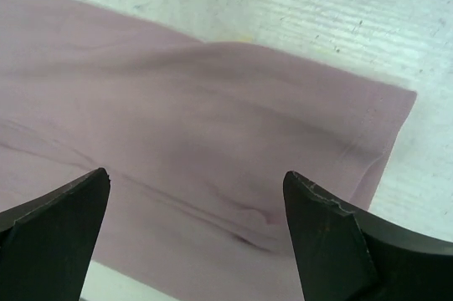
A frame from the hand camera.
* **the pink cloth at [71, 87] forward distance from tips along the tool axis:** 9 cm
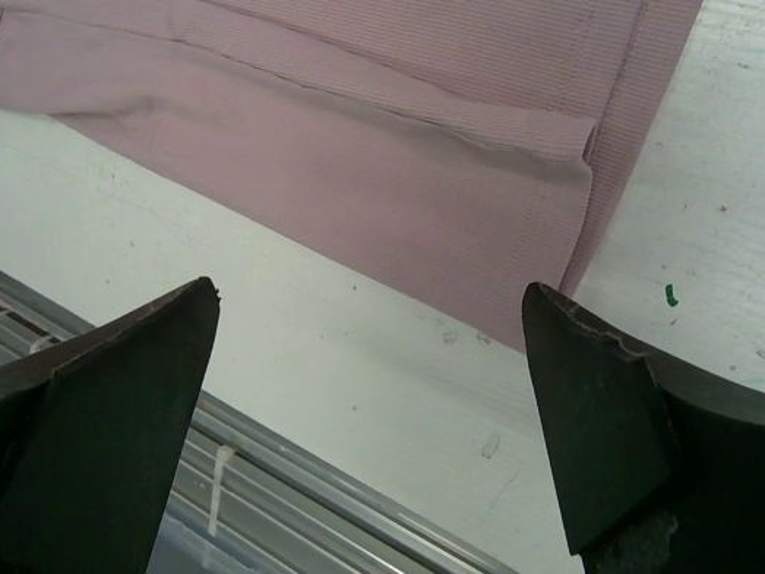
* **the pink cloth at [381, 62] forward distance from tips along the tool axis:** 11 cm
